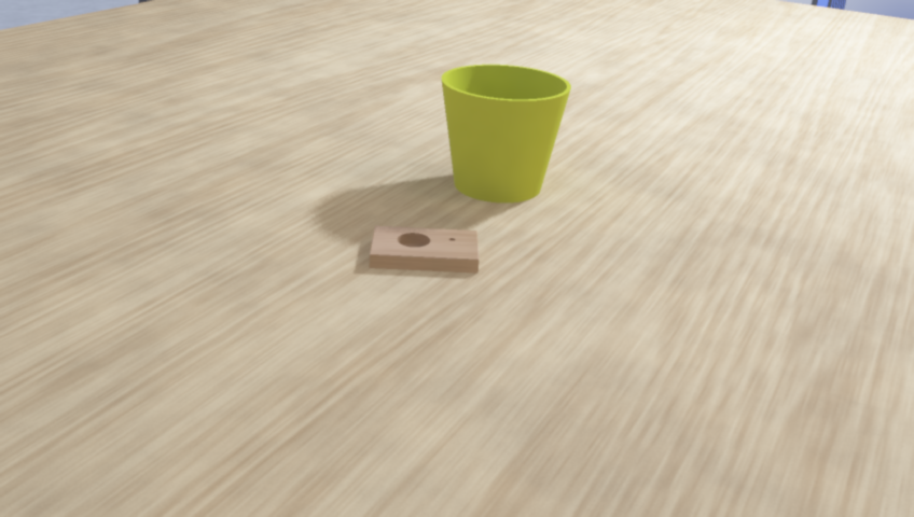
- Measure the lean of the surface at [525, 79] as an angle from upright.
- 10°
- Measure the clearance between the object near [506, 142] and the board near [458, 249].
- 6.6 centimetres
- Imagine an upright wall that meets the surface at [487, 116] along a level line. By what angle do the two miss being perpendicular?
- 80°
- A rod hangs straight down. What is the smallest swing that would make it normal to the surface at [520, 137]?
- 80°
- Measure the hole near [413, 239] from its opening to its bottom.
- 0.7 centimetres
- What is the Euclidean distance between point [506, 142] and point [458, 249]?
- 10.0 centimetres
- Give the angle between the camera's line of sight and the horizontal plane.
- 27°
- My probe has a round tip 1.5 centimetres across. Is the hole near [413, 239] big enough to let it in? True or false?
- true
